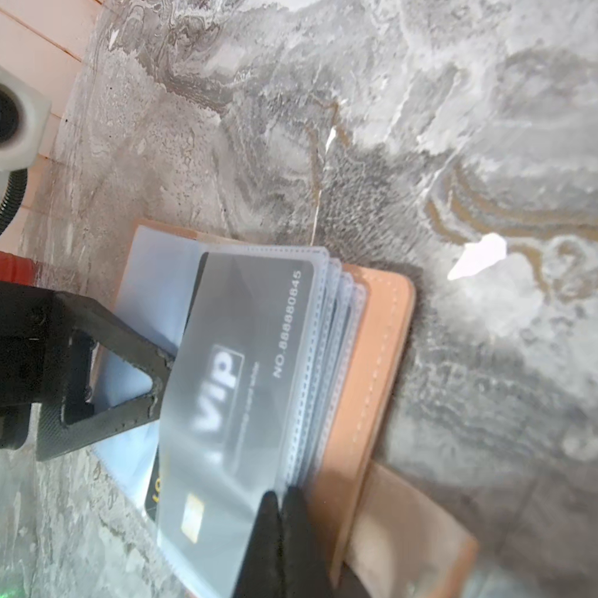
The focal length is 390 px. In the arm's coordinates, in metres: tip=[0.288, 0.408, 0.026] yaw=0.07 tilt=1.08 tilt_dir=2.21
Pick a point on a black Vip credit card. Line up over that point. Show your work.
Black Vip credit card: pixel (237, 392)
Where the gripper would land: (310, 506)
Gap right in the picture ~ -0.015 m
Gap up in the picture ~ 0.027 m
Picture right, in the arm's axes = (cos(yaw), sin(yaw)) = (cos(0.07), sin(0.07)) = (0.998, 0.070)
Picture up, in the arm's axes = (-sin(yaw), cos(yaw)) = (-0.070, 0.998)
Move = gap right * picture right + gap up * picture up = -0.015 * (0.998, 0.070) + 0.027 * (-0.070, 0.998) = (-0.017, 0.026) m
New position = tip + move = (0.288, 0.408) + (-0.017, 0.026) = (0.271, 0.434) m
Length of the move = sqrt((-0.017)**2 + 0.026**2) = 0.031 m
Lined up before moving (within 0.02 m)? 0.031 >= 0.02, so no
